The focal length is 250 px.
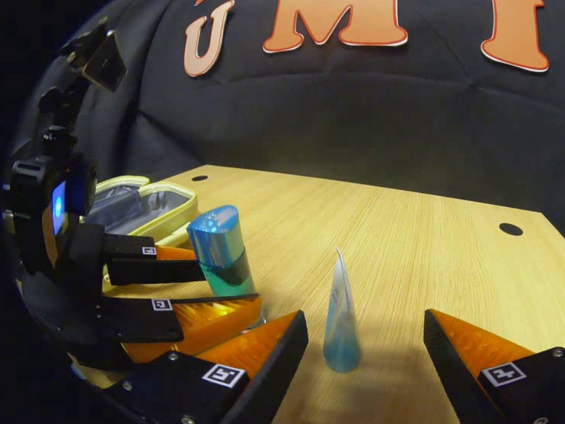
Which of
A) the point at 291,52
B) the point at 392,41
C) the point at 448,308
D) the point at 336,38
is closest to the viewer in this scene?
the point at 448,308

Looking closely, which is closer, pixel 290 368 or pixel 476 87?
pixel 290 368

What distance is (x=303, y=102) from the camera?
0.53 m

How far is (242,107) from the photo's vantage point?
25.00 inches

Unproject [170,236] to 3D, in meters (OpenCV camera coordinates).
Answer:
(-0.175, 0.041, 0.349)

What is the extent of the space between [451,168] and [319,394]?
52.0 cm

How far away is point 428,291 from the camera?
24.0cm

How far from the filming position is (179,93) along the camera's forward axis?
2.441ft

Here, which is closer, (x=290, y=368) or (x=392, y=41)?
(x=290, y=368)

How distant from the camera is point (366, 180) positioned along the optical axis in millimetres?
568

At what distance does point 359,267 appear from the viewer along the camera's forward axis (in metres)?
0.31

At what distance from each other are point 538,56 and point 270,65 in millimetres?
609

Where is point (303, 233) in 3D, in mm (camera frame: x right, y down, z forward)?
(35, 40, 408)

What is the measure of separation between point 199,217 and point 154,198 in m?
0.39

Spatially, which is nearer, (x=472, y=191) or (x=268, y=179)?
(x=472, y=191)

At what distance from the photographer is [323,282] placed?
292 millimetres

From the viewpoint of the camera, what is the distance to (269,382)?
0.08 m

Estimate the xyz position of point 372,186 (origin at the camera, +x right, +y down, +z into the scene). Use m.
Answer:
(0.214, -0.070, 0.564)

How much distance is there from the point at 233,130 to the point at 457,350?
2.458 feet

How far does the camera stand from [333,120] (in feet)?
1.71

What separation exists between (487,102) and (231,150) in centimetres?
70.2

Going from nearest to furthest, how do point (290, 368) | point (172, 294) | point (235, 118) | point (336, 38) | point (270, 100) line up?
point (290, 368) < point (172, 294) < point (336, 38) < point (270, 100) < point (235, 118)

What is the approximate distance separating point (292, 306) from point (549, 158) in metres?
0.57
